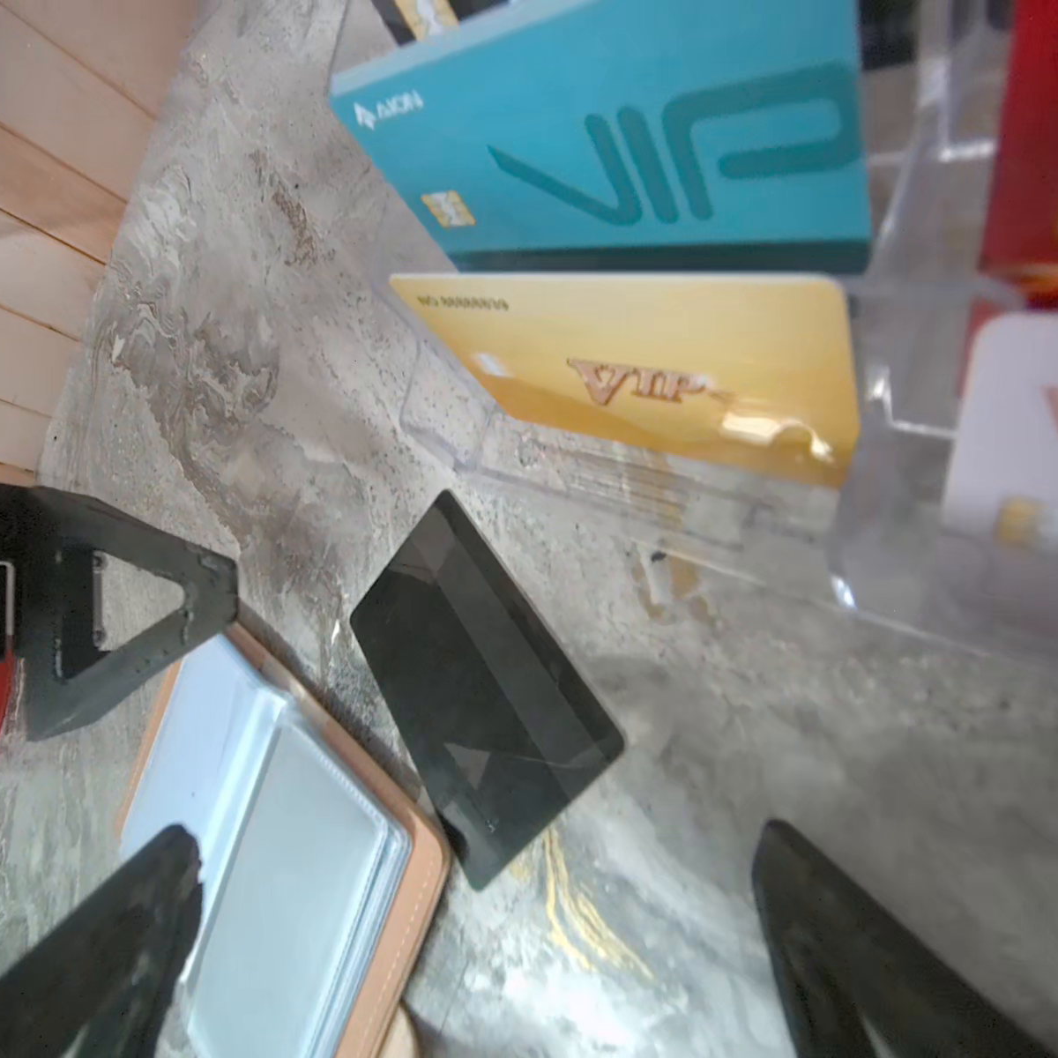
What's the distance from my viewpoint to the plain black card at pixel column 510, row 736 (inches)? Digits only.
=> 5.8
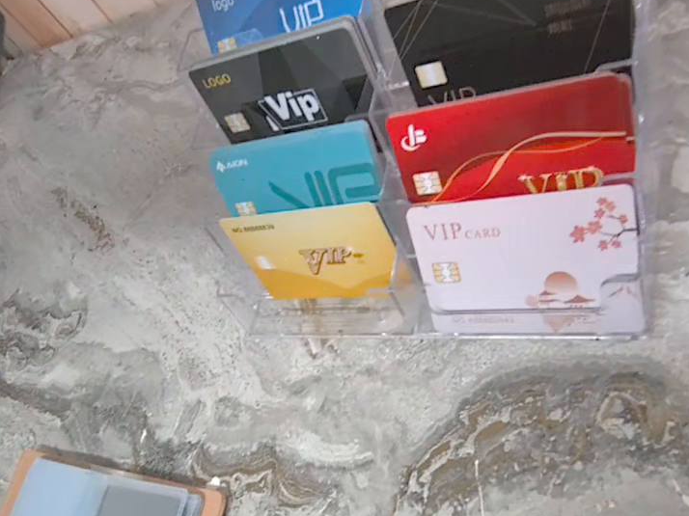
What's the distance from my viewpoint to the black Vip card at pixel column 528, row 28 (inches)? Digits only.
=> 9.0
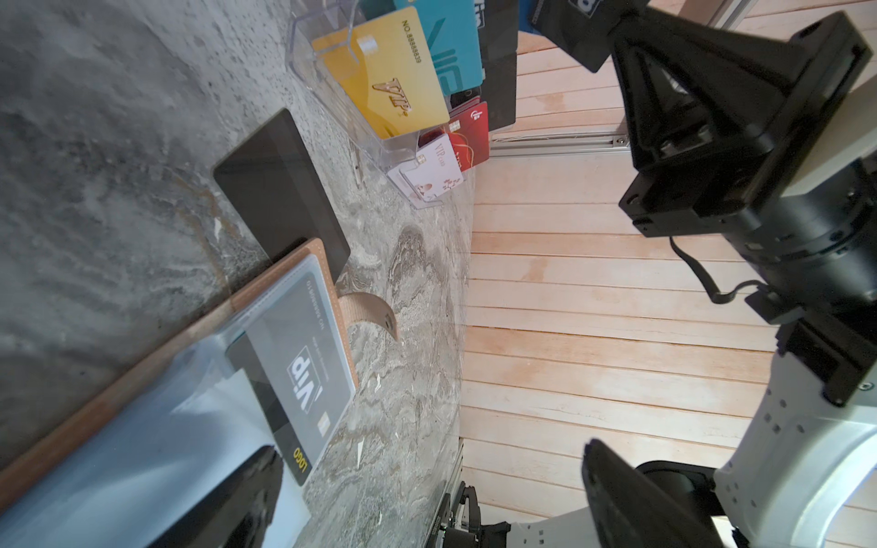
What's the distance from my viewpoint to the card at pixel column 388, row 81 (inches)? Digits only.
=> 7.0
